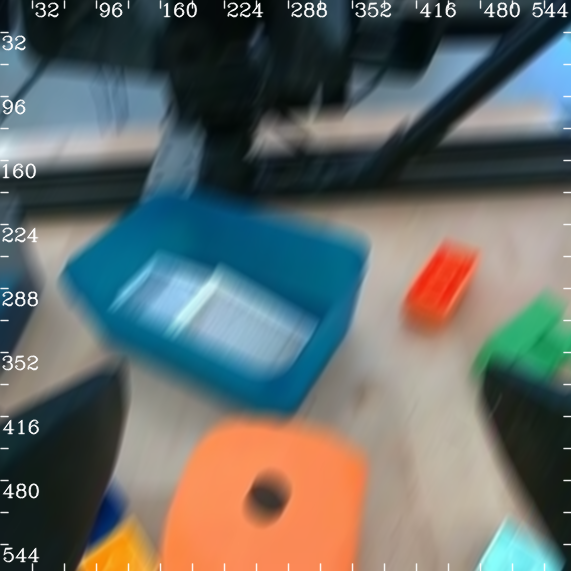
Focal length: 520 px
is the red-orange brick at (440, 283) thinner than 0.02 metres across no
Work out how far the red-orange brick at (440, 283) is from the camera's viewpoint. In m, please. 0.375
